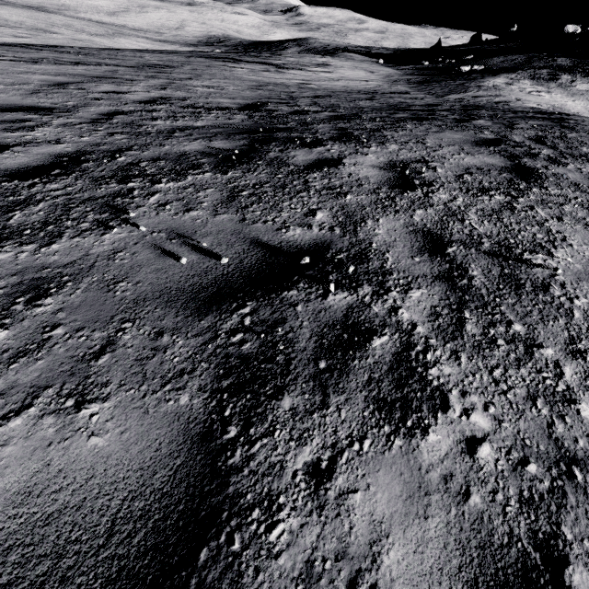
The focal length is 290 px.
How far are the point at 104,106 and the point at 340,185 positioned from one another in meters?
5.20

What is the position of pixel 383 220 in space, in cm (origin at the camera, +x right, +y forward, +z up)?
(85, 280, 71)

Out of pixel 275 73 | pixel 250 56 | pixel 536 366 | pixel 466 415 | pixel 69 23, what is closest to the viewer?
pixel 466 415

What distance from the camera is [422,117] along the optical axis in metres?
7.64

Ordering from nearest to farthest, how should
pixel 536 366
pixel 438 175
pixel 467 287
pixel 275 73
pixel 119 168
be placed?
pixel 536 366, pixel 467 287, pixel 119 168, pixel 438 175, pixel 275 73

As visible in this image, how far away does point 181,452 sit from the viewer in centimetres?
121

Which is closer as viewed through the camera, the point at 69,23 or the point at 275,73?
the point at 275,73

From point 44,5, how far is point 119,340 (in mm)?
128626

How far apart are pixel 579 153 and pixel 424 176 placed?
436 centimetres

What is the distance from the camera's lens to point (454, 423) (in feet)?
4.51

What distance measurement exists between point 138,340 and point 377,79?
22.1m

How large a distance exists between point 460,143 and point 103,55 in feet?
42.3

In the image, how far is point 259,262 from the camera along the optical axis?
2186 millimetres

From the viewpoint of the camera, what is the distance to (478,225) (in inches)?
114

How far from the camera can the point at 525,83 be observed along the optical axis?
60.3 ft

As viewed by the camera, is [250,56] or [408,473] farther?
[250,56]

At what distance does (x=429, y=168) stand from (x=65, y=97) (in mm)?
6852

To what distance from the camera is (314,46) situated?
2603 inches

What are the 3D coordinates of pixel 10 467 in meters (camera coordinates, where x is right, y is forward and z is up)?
(-1.09, 1.13, -0.67)

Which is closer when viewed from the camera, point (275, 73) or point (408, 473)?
point (408, 473)

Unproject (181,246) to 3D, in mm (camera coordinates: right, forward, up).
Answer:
(-877, 2291, 376)

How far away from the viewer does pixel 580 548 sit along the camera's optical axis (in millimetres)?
1062

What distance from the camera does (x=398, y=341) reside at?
172cm
